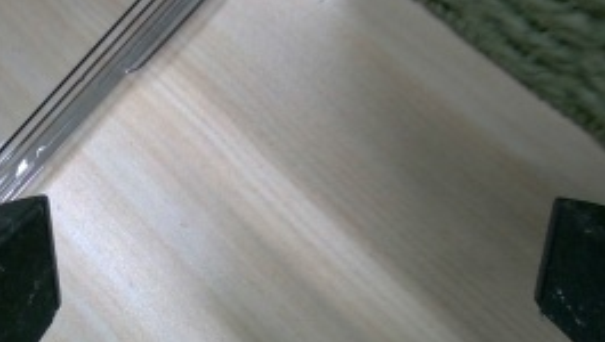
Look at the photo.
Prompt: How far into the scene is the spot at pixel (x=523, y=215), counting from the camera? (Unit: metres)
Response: 0.131 metres.

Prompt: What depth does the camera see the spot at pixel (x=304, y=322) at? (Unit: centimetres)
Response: 13.0 centimetres.

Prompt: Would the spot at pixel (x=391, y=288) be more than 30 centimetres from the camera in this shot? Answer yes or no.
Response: No.

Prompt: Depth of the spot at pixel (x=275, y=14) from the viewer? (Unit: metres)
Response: 0.150 metres.

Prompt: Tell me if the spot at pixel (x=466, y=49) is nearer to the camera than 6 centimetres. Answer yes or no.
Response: No.

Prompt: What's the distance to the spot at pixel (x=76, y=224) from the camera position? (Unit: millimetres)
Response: 141 millimetres.

